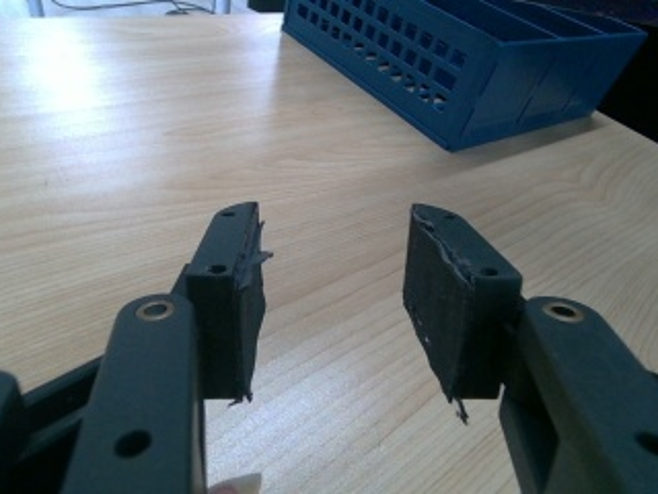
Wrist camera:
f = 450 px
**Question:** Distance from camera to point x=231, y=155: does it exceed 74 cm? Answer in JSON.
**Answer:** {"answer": false}

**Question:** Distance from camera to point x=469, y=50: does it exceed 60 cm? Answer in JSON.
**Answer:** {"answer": false}

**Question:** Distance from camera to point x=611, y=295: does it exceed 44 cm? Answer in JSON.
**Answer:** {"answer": false}

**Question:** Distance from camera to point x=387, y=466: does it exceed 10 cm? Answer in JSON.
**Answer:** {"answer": true}

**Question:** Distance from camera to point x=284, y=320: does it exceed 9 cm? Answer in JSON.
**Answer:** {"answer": true}

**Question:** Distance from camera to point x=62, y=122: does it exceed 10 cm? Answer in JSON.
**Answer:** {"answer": true}

